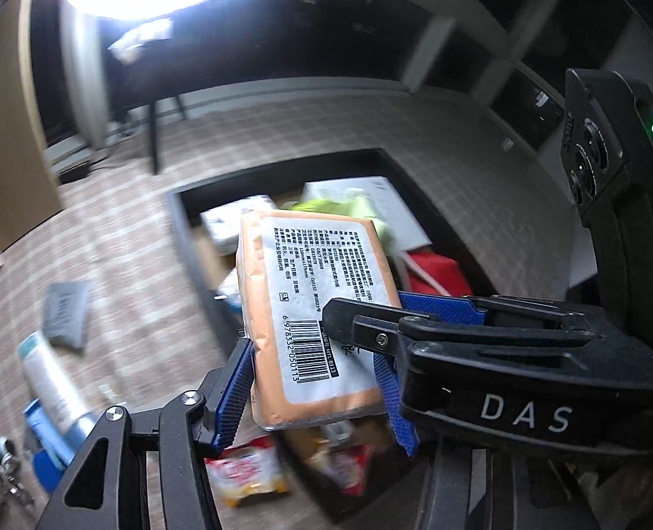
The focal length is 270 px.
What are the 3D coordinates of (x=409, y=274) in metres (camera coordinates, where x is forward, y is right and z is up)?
(0.323, 0.101, -0.011)

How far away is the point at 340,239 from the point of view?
15.0 centimetres

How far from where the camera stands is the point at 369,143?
0.536 m

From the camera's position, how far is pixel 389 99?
0.738 metres

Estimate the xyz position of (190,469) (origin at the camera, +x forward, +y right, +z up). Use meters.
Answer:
(0.045, -0.031, -0.048)

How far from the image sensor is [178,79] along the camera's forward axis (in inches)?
15.02

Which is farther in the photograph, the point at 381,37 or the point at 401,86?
the point at 401,86

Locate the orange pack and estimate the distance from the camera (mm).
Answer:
[317, 317], 124 mm

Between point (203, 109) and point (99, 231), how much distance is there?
1.061ft

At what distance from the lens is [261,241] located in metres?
0.132

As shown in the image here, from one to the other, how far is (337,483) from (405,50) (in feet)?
3.626

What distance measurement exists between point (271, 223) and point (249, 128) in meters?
0.404

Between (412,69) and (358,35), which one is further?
(412,69)

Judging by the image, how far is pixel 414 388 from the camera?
0.210 feet

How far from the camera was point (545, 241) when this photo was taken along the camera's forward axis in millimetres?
650

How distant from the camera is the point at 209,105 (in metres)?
0.457

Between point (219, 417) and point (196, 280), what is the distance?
193 mm

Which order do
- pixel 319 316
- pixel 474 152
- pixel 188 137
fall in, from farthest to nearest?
pixel 474 152, pixel 188 137, pixel 319 316
